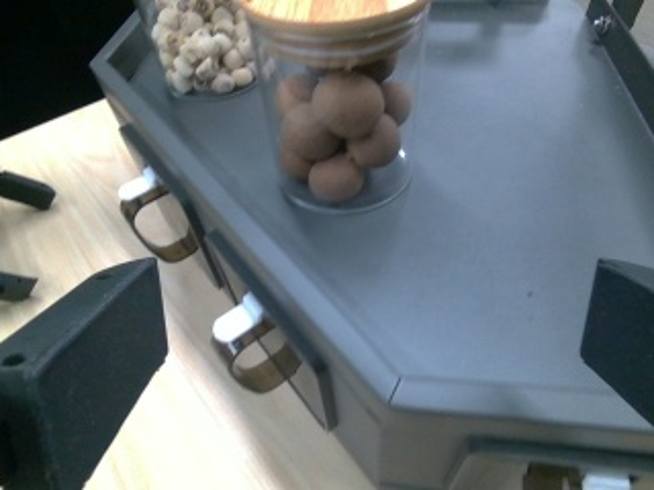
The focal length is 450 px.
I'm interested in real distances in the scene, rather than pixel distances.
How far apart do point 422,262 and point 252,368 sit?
0.317 feet

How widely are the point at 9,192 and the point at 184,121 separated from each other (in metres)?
0.224

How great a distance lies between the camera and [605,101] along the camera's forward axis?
0.238 metres

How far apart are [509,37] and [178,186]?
0.230m

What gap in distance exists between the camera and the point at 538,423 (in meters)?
0.120

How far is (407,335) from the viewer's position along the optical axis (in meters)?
0.159

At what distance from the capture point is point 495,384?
12.6 centimetres

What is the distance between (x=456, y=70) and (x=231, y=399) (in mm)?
243

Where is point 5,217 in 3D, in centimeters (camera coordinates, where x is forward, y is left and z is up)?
(39.2, 28.4, 2.4)

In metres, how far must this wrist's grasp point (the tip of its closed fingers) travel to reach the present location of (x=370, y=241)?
0.075

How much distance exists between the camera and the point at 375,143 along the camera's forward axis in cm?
17.1

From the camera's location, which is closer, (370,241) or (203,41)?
(370,241)

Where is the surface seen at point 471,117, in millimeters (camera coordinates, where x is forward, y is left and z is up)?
(236, -77, 68)

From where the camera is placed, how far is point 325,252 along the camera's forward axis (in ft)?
0.608

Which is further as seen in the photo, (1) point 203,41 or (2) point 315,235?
(1) point 203,41

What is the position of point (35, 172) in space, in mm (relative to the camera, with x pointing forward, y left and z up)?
(431, 282, 70)

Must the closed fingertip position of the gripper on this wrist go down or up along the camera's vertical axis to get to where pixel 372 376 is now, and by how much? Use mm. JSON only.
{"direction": "down", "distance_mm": 32}

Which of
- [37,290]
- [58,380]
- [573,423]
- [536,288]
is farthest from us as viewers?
[37,290]

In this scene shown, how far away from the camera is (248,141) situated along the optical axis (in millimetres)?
236

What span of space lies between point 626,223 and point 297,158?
0.463ft

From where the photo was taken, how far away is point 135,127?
240 millimetres

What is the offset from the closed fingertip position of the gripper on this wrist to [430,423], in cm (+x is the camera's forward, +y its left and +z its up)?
(1.7, -2.0, -4.6)

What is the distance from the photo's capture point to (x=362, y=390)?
13.7cm

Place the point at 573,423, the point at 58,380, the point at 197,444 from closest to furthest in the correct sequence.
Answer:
the point at 58,380, the point at 573,423, the point at 197,444

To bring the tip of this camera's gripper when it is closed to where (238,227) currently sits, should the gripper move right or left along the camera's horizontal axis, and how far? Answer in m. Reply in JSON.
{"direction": "left", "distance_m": 0.044}

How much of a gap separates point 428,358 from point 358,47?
0.105 metres

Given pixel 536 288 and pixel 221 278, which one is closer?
pixel 536 288
